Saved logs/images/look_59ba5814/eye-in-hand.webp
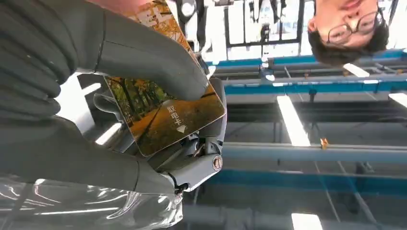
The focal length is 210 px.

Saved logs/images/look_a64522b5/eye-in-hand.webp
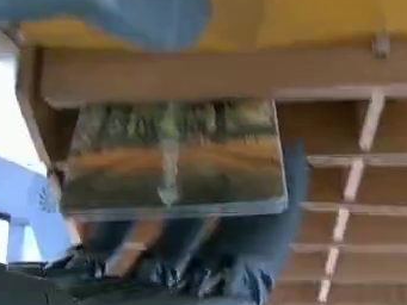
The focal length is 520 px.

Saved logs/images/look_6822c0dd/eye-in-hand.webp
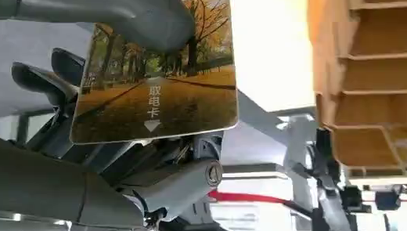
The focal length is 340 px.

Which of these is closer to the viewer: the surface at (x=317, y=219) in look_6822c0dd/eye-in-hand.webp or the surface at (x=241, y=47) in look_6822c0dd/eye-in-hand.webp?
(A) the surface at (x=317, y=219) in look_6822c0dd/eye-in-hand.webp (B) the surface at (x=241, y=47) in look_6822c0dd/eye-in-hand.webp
B

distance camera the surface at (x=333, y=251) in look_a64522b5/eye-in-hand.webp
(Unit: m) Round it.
0.2 meters

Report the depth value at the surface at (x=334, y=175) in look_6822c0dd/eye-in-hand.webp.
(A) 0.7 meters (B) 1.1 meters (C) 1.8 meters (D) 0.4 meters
C

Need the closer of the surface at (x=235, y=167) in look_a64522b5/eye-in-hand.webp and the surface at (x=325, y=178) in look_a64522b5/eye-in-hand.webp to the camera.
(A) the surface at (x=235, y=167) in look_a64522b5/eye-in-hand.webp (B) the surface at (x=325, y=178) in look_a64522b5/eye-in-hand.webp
A

